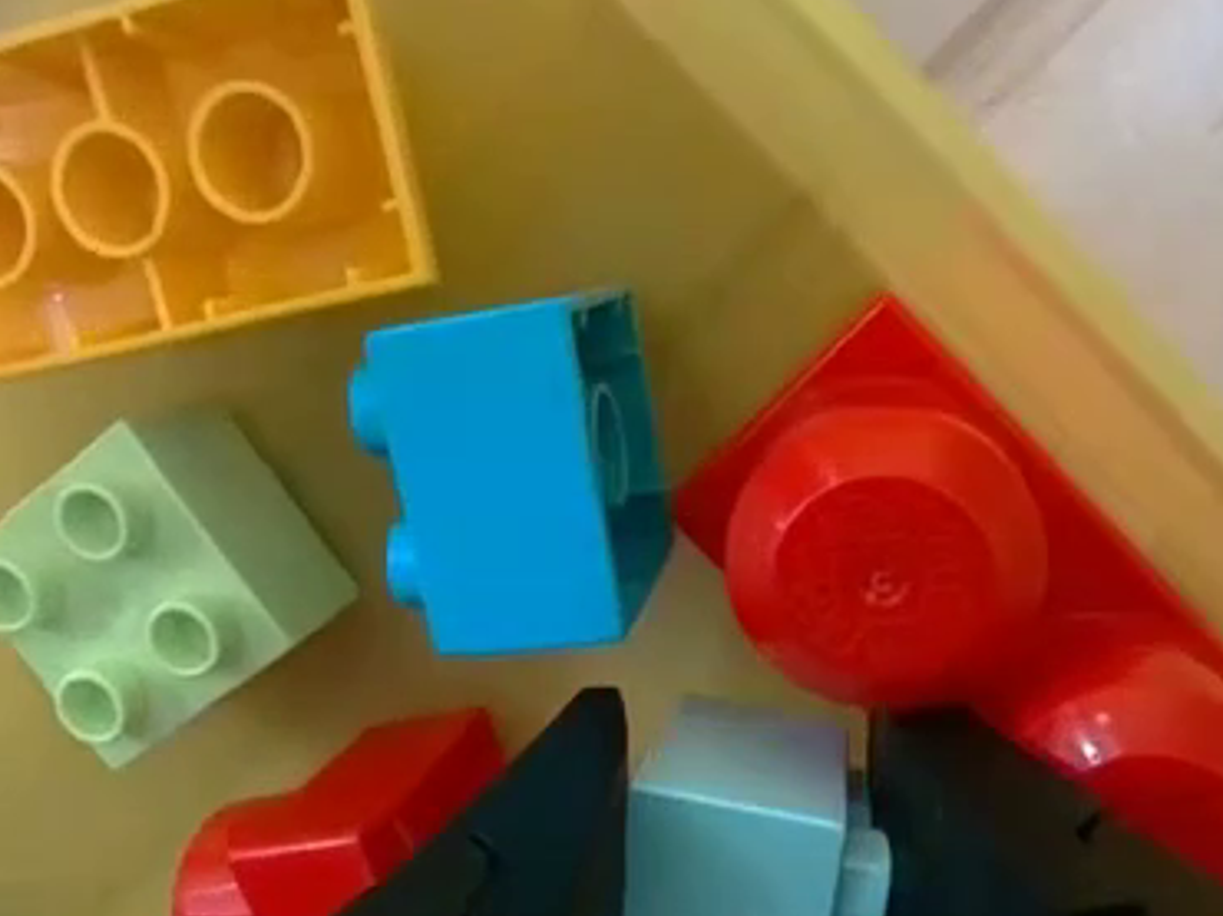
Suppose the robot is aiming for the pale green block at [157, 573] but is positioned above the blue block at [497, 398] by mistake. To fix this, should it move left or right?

Left

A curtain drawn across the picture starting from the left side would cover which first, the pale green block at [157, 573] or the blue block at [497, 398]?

The pale green block

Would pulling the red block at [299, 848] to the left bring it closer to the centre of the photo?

No

